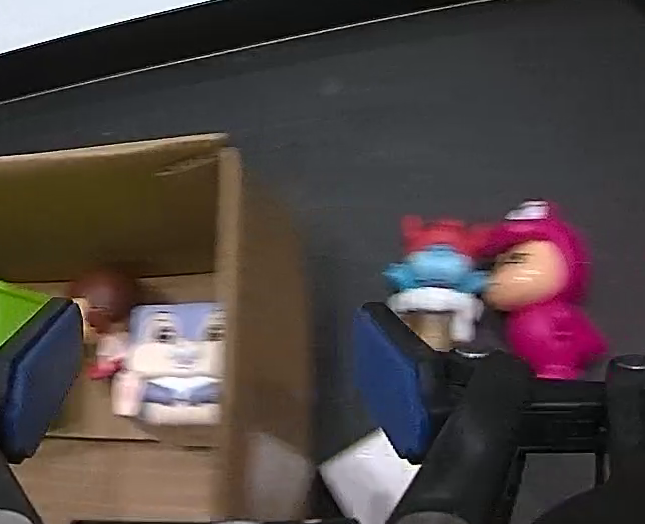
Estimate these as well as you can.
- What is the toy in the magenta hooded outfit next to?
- It is next to a small figure with a blue face and a red top.
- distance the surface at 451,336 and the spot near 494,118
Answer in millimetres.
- 101 millimetres
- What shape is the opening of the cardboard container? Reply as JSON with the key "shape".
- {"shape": "rectangular"}
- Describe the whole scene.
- A gripper with blue pads is held over a dark surface. On the left is an open cardboard box with some toy figures inside, and on the right two more colorful figures are outside the box. The picture is a little blurry.
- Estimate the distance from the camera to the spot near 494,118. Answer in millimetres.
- 313 millimetres
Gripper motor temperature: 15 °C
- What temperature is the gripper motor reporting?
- 15 °C
